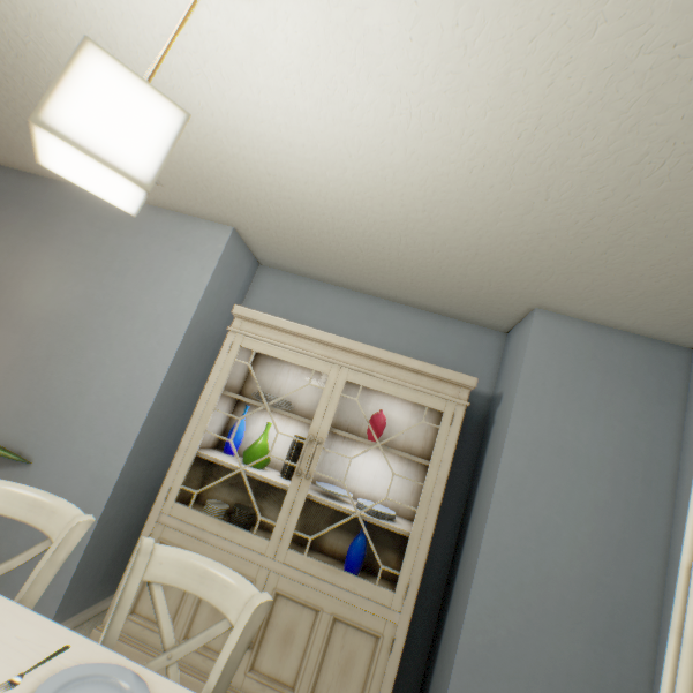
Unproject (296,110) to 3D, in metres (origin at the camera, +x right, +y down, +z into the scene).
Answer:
(-0.18, -0.85, 1.32)

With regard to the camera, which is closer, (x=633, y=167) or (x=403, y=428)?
(x=633, y=167)

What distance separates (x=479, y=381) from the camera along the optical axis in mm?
2536

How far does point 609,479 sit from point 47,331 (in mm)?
3351

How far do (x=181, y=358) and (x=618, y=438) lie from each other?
98.5 inches

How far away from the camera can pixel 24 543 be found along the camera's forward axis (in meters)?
2.05

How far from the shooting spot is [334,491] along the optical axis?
215cm

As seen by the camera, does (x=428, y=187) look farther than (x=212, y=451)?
No

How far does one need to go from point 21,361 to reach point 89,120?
2.33 metres

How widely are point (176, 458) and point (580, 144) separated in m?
2.30

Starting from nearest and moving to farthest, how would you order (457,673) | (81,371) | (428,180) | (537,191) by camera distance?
(537,191) < (428,180) < (457,673) < (81,371)

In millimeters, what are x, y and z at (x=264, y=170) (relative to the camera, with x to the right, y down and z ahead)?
(-382, -827, 1725)

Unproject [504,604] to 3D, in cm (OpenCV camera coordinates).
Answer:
(75, 122, 175)

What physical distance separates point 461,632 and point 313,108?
2321 mm

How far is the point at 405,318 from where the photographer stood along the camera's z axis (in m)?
2.70

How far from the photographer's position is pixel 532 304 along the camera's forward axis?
82.1 inches

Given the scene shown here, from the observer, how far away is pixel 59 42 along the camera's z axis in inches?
54.9

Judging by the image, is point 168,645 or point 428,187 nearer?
point 168,645

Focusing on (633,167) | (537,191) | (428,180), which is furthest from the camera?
(428,180)

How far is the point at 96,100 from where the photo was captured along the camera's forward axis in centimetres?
69

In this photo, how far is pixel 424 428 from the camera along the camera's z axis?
7.84ft

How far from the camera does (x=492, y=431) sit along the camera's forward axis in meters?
2.21

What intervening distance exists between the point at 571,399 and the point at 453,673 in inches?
56.5
